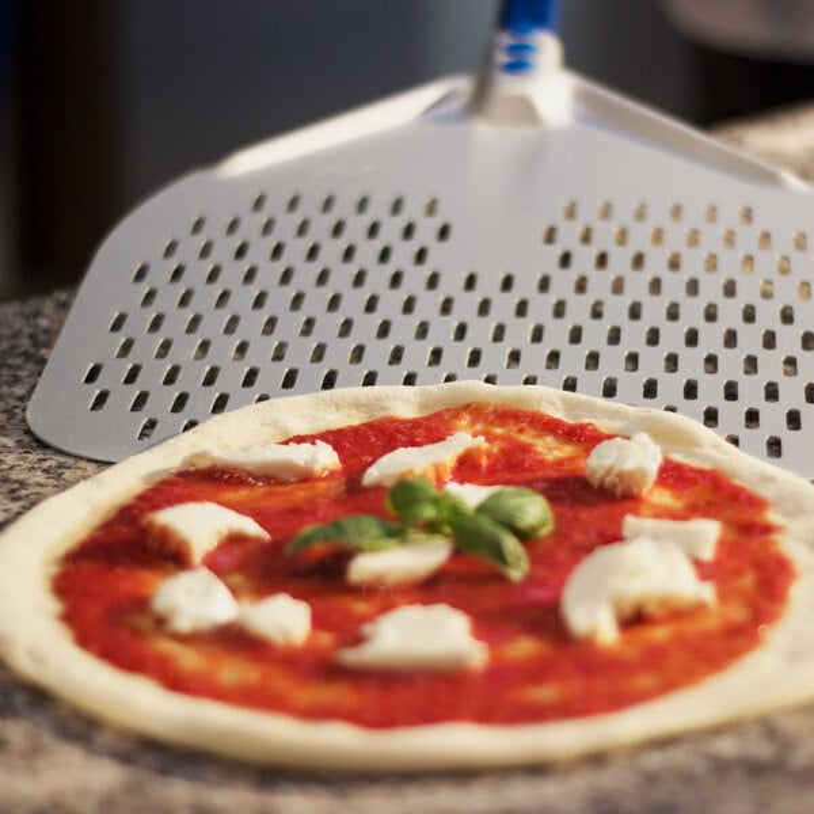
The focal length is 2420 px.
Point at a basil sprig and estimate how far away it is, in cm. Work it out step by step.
Location: (447, 521)
Endpoints: (289, 543), (552, 524)
Size in the image = √((552 - 289)² + (543 - 524)²) = 264 px
Real size ≈ 9.1 cm
Depth = focal length × real size / size in the image = 2420 × 9.1 / 264 = 83.4 cm
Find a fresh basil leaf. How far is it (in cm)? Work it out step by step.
Location: (350, 533)
Endpoints: (291, 540), (400, 529)
Size in the image = √((400 - 291)² + (540 - 529)²) = 110 px
Real size ≈ 3.8 cm
Depth = focal length × real size / size in the image = 2420 × 3.8 / 110 = 83.6 cm
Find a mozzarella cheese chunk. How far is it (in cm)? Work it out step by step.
Location: (273, 460)
Endpoints: (185, 461), (338, 459)
Size in the image = √((338 - 185)² + (461 - 459)²) = 153 px
Real size ≈ 5.7 cm
Depth = focal length × real size / size in the image = 2420 × 5.7 / 153 = 90.2 cm
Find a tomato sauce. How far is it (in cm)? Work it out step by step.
Location: (461, 584)
Endpoints: (60, 594), (792, 573)
Size in the image = √((792 - 60)² + (594 - 573)²) = 732 px
Real size ≈ 24.9 cm
Depth = focal length × real size / size in the image = 2420 × 24.9 / 732 = 82.3 cm
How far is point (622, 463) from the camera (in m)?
0.884
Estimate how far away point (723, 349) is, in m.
1.000
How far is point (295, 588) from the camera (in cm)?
83.1
